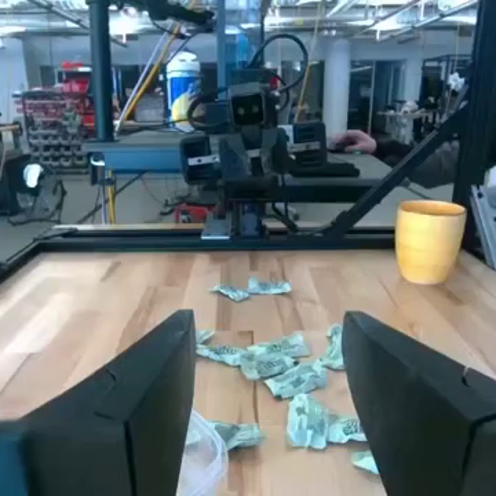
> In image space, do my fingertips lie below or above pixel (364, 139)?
below
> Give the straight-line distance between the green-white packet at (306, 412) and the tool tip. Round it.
roughly 22 centimetres
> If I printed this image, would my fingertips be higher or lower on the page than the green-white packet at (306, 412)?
higher
